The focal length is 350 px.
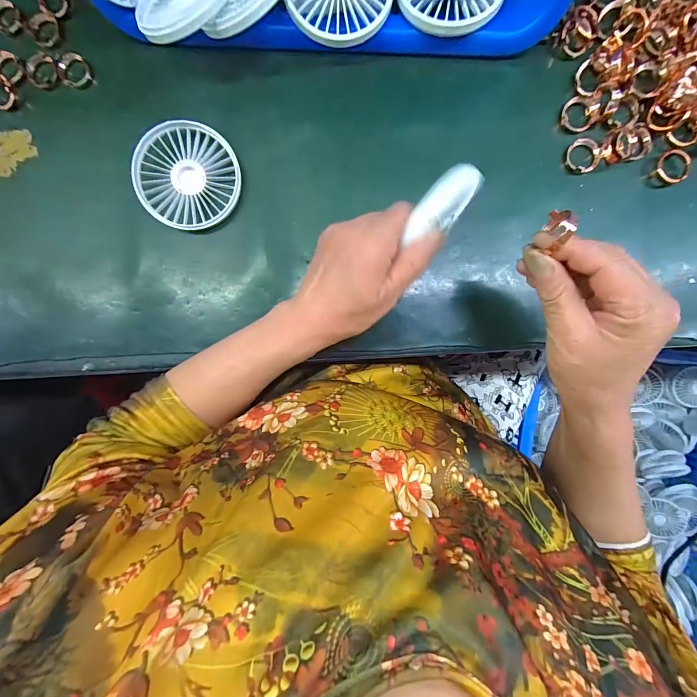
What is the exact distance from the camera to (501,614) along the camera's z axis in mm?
151

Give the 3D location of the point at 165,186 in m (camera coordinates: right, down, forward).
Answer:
(-0.162, -0.144, 0.307)

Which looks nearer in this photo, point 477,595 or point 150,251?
point 477,595

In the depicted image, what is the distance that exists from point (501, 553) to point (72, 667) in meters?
0.188

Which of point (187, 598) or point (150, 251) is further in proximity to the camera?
point (150, 251)

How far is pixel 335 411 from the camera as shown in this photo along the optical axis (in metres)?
0.222

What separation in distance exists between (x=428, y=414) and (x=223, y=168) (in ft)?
0.896

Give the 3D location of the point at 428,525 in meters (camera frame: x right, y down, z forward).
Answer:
(0.041, 0.091, 0.179)

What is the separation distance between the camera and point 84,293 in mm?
322

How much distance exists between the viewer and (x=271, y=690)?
11.5 centimetres

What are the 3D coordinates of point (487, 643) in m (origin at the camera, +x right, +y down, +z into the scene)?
(0.057, 0.121, 0.142)

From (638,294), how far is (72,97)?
0.479 meters

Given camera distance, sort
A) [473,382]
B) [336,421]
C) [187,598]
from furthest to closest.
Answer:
1. [473,382]
2. [336,421]
3. [187,598]

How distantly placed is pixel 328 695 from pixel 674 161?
43.5 centimetres

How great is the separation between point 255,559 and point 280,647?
3.2cm

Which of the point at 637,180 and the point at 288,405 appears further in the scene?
the point at 637,180

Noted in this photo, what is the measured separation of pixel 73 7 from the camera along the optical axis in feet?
1.018

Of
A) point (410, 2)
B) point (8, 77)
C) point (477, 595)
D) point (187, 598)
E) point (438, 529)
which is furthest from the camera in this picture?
point (8, 77)

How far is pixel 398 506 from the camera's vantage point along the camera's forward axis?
18.3 cm

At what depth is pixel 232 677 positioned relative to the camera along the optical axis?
116 mm

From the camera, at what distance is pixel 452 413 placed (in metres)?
0.334

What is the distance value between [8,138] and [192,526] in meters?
0.405

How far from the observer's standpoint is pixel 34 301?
0.329 m
